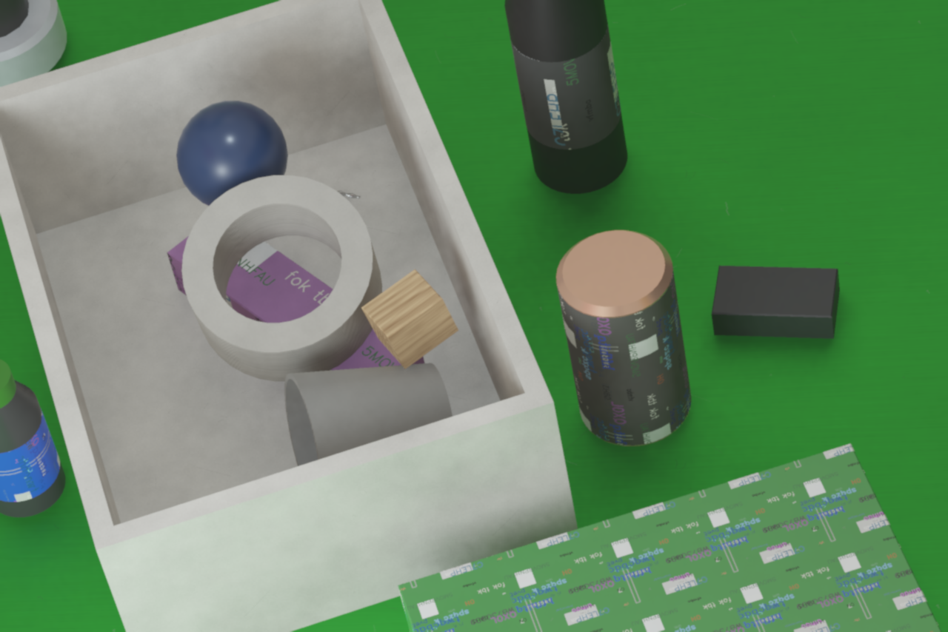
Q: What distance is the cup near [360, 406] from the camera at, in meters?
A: 1.87 meters
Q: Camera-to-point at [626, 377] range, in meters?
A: 1.88 meters
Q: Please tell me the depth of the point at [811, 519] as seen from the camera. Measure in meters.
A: 1.81 meters
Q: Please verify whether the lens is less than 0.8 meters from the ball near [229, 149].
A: no
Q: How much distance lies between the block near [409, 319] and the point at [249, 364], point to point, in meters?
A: 0.11 meters
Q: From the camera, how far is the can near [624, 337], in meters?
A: 1.86 meters
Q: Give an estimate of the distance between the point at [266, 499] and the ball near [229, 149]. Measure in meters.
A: 0.26 meters
